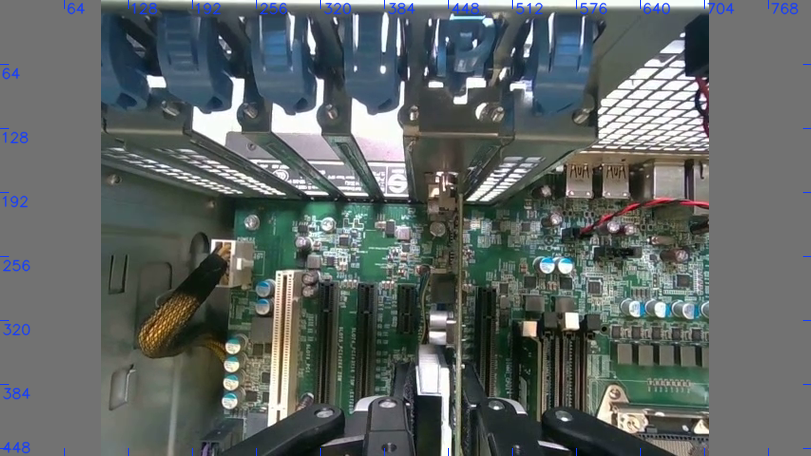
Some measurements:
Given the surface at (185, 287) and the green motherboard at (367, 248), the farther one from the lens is the green motherboard at (367, 248).
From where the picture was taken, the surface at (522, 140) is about 9.3 cm away.
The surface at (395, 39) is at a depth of 7.9 cm.
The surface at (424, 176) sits 13.6 cm from the camera.
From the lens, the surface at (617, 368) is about 19.2 cm away.
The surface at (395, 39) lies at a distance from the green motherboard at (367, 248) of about 13.3 cm.
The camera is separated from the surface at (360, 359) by 19.5 cm.
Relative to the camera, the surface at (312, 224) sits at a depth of 20.2 cm.
